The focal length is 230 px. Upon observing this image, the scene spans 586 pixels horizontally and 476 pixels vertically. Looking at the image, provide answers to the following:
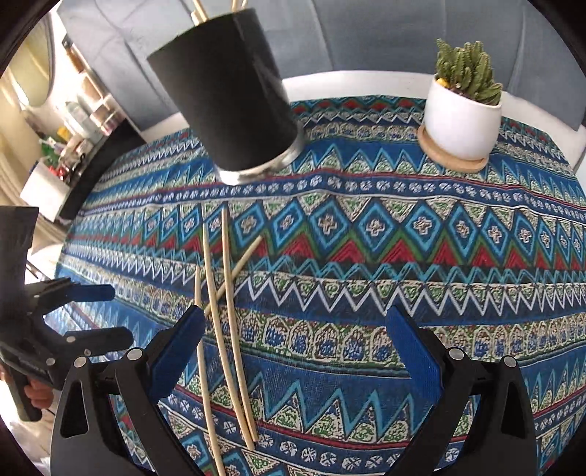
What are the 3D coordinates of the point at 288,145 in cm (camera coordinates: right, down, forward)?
(-0.5, -10.2, 21.9)

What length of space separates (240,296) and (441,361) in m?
0.142

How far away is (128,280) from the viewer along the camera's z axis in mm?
212

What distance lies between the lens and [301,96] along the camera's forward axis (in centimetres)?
35.9

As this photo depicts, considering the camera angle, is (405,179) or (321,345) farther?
(405,179)

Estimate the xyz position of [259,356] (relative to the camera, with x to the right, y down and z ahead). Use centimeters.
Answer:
(-2.3, 7.8, 14.1)

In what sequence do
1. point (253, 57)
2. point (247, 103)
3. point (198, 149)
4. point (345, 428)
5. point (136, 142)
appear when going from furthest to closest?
point (136, 142)
point (198, 149)
point (247, 103)
point (253, 57)
point (345, 428)

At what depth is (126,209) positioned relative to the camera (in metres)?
0.293

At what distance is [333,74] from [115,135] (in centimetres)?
60.6

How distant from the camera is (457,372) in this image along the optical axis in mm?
53

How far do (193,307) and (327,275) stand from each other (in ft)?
0.302

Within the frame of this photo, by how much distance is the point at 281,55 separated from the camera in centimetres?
29.2

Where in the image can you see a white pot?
(462, 121)

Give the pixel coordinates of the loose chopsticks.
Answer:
[227, 289]

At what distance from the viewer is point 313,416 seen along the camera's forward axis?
113 millimetres

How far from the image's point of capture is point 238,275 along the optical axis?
176 millimetres

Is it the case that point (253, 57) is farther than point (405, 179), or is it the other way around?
point (405, 179)

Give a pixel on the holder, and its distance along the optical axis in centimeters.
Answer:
(227,92), 14.6 centimeters

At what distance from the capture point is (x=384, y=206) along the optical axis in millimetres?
169

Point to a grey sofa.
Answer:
(366, 37)

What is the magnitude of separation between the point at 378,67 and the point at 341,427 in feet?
1.502
